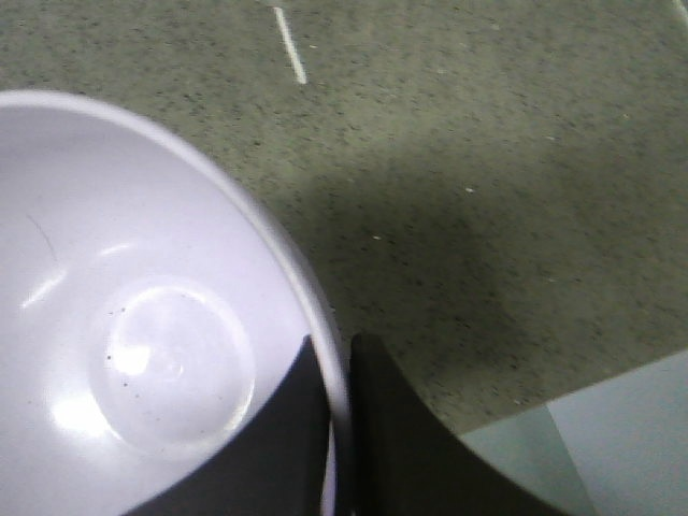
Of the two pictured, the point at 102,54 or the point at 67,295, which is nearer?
the point at 67,295

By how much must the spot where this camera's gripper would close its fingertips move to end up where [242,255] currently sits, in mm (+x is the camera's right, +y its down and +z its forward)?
(-27, -26, 24)

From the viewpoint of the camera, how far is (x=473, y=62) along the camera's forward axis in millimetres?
379

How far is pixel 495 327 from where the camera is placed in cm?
32.3

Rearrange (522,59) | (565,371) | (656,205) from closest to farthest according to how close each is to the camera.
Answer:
(565,371), (656,205), (522,59)

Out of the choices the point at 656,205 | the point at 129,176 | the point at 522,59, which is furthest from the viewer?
the point at 522,59

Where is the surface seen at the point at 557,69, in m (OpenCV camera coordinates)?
(0.148, -0.119, 0.374)

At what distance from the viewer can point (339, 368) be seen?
96 mm

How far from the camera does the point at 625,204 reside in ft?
1.121

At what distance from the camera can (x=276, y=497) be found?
6.1 cm

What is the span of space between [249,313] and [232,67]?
0.938 feet

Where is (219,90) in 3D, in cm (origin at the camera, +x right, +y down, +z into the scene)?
(-8.9, -10.8, 38.4)

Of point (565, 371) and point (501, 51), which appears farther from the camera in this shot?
point (501, 51)

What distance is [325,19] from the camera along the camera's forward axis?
15.65 inches

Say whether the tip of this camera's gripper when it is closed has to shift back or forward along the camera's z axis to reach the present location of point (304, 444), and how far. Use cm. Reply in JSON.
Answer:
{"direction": "back", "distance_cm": 4.6}

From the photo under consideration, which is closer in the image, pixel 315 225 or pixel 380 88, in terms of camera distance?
pixel 315 225

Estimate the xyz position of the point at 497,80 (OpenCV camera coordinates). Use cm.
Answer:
(10.7, -11.2, 37.4)

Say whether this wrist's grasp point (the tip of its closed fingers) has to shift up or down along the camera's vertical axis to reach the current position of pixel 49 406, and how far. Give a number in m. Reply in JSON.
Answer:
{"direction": "down", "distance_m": 0.019}

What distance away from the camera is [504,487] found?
0.065m

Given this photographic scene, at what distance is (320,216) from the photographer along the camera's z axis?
0.351 m

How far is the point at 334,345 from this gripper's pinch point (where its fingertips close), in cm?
2.4

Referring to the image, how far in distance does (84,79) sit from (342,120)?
0.635 ft

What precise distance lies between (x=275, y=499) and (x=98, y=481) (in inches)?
4.74

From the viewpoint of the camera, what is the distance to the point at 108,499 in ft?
0.501

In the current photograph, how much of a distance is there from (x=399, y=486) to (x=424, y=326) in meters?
0.266

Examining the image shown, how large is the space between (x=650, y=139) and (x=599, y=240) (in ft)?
0.265
